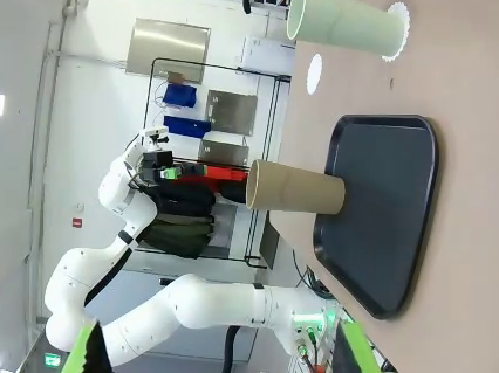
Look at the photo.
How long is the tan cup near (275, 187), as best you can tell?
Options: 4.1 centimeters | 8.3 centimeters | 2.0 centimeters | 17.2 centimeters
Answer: 17.2 centimeters
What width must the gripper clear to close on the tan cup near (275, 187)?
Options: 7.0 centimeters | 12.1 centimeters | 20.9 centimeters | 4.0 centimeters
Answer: 7.0 centimeters
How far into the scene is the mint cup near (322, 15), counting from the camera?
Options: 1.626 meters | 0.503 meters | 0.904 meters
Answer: 0.503 meters
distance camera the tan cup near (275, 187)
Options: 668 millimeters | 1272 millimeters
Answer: 668 millimeters
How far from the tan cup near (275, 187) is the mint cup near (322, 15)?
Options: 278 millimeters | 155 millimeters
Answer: 278 millimeters
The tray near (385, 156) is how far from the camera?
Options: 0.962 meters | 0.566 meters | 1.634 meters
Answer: 0.566 meters
